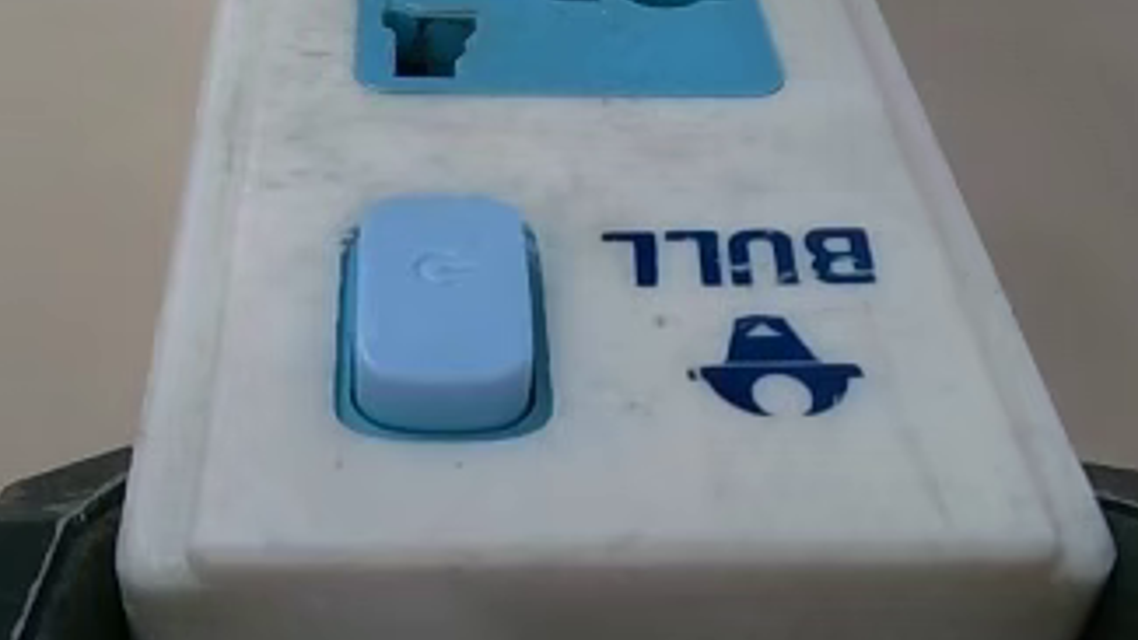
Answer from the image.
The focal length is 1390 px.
What distance separates the pale blue switch @ (439, 264) from the camera in m? about 0.081 metres
Range to the power strip @ (604, 438) in m? about 0.077 metres
Determine the distance from the pale blue switch @ (439, 264) to the power strip @ (604, 438). (Unit: m) about 0.014 metres
How wide do my fingers need to spread to hold the pale blue switch @ (439, 264) in m? about 0.010 metres
